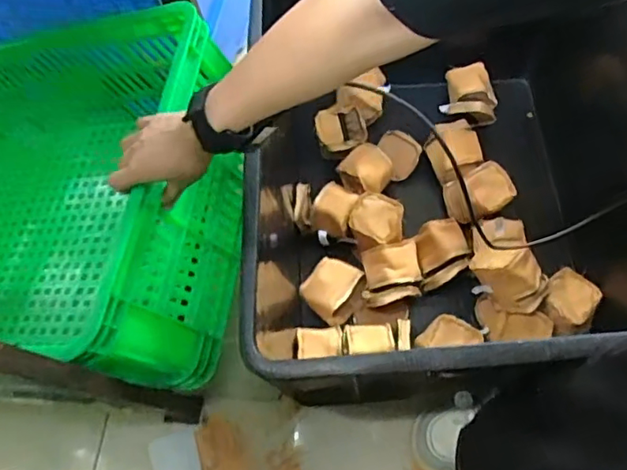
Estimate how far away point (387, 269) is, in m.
0.795
